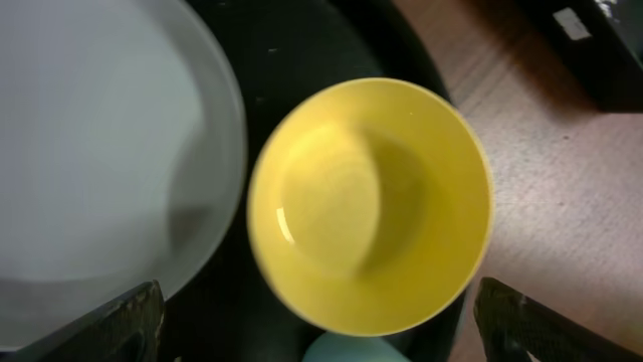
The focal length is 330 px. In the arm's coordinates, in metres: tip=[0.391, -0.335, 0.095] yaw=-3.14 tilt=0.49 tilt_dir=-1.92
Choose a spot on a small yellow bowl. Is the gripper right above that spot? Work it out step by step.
Small yellow bowl: at (369, 199)
Where the gripper would land: (290, 240)
Gap right in the picture ≈ 0.047 m
Gap up in the picture ≈ 0.023 m
Picture right, in the arm's axes = (cos(yaw), sin(yaw)) = (cos(-3.14), sin(-3.14)) = (-1.000, -0.002)
Picture up, in the arm's axes = (-sin(yaw), cos(yaw)) = (0.002, -1.000)
Move = gap right × picture right + gap up × picture up = 0.047 × (-1.000, -0.002) + 0.023 × (0.002, -1.000) = (-0.047, -0.023) m
New position = tip + move = (0.391, -0.335) + (-0.047, -0.023) = (0.344, -0.358) m
Length of the move = √((-0.047)² + (-0.023)²) = 0.052 m
Lined up (within 0.02 m)? 0.052 ≥ 0.02, so no
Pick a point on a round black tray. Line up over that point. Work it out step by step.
Round black tray: at (302, 45)
Where the gripper would land: (290, 240)
Gap right in the picture ≈ 0.005 m
Gap up in the picture ≈ 0.113 m
Picture right, in the arm's axes = (cos(yaw), sin(yaw)) = (cos(-3.14), sin(-3.14)) = (-1.000, -0.002)
Picture up, in the arm's axes = (-sin(yaw), cos(yaw)) = (0.002, -1.000)
Move = gap right × picture right + gap up × picture up = 0.005 × (-1.000, -0.002) + 0.113 × (0.002, -1.000) = (-0.005, -0.113) m
New position = tip + move = (0.391, -0.335) + (-0.005, -0.113) = (0.386, -0.448) m
Length of the move = √((-0.005)² + (-0.113)²) = 0.113 m
Lined up already (within 0.02 m)? 0.113 ≥ 0.02, so no
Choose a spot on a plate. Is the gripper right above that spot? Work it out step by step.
Plate: at (124, 127)
Where the gripper would land: (290, 240)
Gap right in the picture ≈ -0.089 m
Gap up in the picture ≈ 0.061 m
Picture right, in the arm's axes = (cos(yaw), sin(yaw)) = (cos(-3.14), sin(-3.14)) = (-1.000, -0.002)
Picture up, in the arm's axes = (-sin(yaw), cos(yaw)) = (0.002, -1.000)
Move = gap right × picture right + gap up × picture up = -0.089 × (-1.000, -0.002) + 0.061 × (0.002, -1.000) = (0.089, -0.061) m
New position = tip + move = (0.391, -0.335) + (0.089, -0.061) = (0.480, -0.396) m
Length of the move = √(0.089² + (-0.061)²) = 0.108 m
Lined up (within 0.02 m)? 0.108 ≥ 0.02, so no
